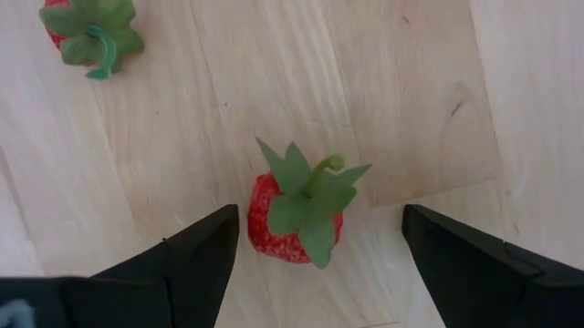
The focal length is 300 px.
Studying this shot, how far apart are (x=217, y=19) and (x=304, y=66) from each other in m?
0.036

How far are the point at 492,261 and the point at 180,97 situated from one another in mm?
108

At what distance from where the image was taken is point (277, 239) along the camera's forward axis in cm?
9.6

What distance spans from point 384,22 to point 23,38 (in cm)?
13.6

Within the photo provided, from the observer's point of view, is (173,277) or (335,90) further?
(335,90)

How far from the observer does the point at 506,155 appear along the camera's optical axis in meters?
0.103

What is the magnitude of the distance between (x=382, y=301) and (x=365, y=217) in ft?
0.109

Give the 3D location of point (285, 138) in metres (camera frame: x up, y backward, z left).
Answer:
(0.010, -0.108, 0.003)

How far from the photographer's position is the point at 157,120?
112 millimetres

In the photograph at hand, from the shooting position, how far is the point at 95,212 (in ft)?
0.387

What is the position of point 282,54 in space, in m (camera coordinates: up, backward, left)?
(0.040, -0.106, 0.004)

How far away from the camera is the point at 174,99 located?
0.363ft

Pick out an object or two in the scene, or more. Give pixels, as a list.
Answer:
- strawberry [297,214]

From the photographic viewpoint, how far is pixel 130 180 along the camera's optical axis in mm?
115

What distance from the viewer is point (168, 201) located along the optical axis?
115 millimetres

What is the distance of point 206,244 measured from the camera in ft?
0.248

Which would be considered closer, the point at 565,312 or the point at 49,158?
the point at 565,312

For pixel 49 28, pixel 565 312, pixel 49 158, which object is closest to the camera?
pixel 565 312
